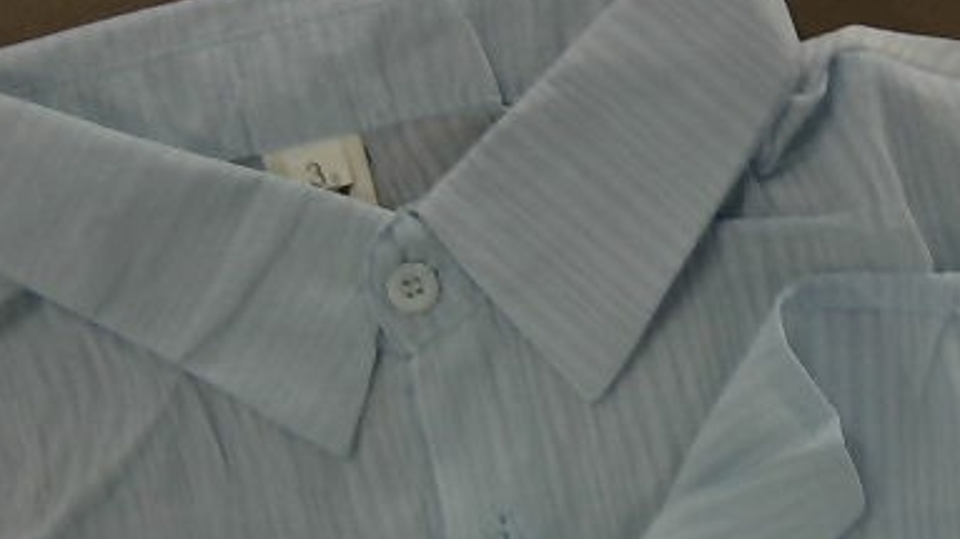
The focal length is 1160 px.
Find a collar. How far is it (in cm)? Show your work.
Position in the image: (595, 23)
Endpoints: (10, 279), (778, 108)
Size in the image = √((778 - 10)² + (279 - 108)²) = 787 px
True size ≈ 19.5 cm
Distance from the camera = focal length · true size / size in the image = 1160 · 19.5 / 787 = 28.7 cm
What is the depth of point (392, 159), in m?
0.286
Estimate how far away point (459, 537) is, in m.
0.289
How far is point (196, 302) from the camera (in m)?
0.289
